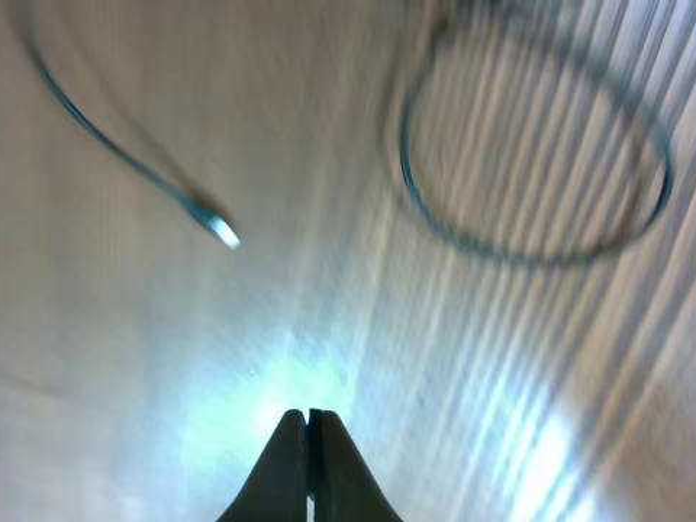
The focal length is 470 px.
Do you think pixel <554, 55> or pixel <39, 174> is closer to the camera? pixel <554, 55>
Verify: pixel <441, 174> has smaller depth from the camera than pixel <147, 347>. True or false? true
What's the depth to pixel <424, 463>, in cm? 27.0 cm
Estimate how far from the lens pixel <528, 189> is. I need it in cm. 21.1 cm
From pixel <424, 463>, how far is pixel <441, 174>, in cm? 16.4 cm
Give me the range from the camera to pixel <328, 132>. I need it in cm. 20.9 cm
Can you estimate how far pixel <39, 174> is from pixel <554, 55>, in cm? 24.5 cm
